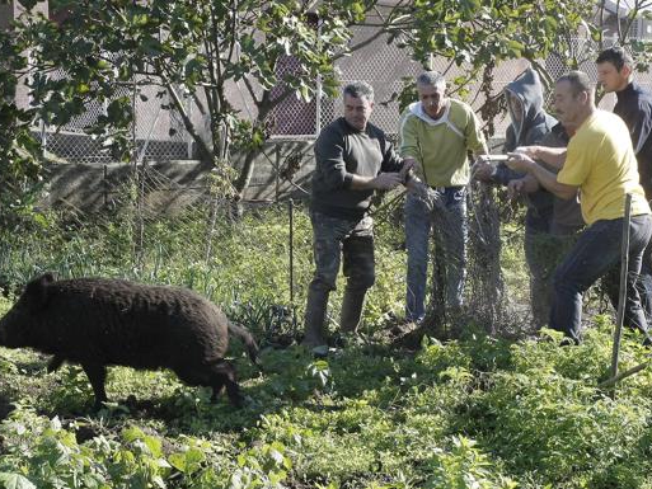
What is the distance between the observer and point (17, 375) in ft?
24.8

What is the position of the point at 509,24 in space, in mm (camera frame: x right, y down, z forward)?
(1869, -2246, 11472)

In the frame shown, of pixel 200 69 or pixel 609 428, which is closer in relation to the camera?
pixel 609 428

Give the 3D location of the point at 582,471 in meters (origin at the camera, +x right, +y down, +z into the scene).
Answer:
(1.35, 1.19, 5.90)

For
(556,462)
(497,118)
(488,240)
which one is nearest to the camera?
(556,462)

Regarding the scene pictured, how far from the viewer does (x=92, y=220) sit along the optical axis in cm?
1240

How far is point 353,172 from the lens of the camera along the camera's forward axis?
845 centimetres

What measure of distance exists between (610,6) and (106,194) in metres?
13.3

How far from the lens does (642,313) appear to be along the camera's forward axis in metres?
8.20

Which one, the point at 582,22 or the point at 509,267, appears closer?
the point at 509,267

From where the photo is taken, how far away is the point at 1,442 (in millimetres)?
5809

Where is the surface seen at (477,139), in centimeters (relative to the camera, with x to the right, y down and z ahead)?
(125, -87, 927)

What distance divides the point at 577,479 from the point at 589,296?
3390 millimetres

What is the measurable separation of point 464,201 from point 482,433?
10.1 ft

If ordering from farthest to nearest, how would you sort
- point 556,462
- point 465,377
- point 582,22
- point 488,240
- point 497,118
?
1. point 497,118
2. point 582,22
3. point 488,240
4. point 465,377
5. point 556,462

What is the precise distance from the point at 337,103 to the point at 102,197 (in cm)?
581

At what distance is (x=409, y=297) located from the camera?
29.9 feet

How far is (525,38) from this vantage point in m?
12.0

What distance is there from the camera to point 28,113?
34.1 feet

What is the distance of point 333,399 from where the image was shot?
7.39m

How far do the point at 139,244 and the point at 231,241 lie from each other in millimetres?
883

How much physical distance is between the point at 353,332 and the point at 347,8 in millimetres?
3516

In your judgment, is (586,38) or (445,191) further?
(586,38)
